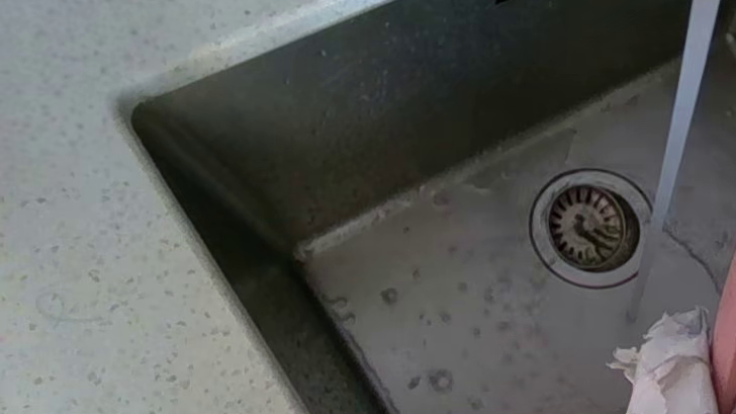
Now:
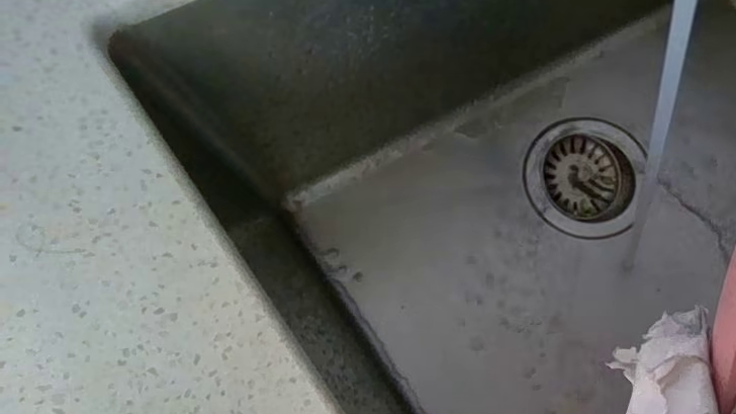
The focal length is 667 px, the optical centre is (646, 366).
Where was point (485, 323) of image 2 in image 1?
[490, 372]
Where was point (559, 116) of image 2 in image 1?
[565, 168]
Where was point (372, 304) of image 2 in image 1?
[379, 352]
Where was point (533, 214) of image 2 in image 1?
[538, 263]
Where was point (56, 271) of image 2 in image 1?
[73, 340]
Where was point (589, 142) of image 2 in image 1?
[595, 192]
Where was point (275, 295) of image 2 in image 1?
[285, 359]
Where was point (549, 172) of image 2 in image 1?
[555, 222]
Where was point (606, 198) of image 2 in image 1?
[611, 247]
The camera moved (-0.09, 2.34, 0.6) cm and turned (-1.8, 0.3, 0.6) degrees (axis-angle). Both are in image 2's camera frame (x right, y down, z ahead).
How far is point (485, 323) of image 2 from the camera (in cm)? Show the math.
Same point in image 1: (490, 372)
Lens distortion: small
Without the rotation = (490, 372) rotated by (1.8, -0.3, -0.6) degrees = (486, 353)
Shift in y = 353 - 323 = 30 px
Pixels from centre = 353 - 366 = -13 px
Depth = (focal length × move down - pixels from centre × move ahead) / shift = (667 × 2.34 - (-13) × 0.6) / 30 = (1560.78 - (-7.8)) / 30 = 1568.58 / 30 = 52.3 cm
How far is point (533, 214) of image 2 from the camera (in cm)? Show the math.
Same point in image 1: (538, 263)
Lens distortion: small
Without the rotation = (538, 263) rotated by (1.8, -0.3, -0.6) degrees = (533, 243)
Shift in y = 243 - 214 = 29 px
Pixels from centre = 243 - 366 = -123 px
Depth = (focal length × move down - pixels from centre × move ahead) / shift = (667 × 2.34 - (-123) × 0.6) / 29 = (1560.78 - (-73.8)) / 29 = 1634.58 / 29 = 56.4 cm
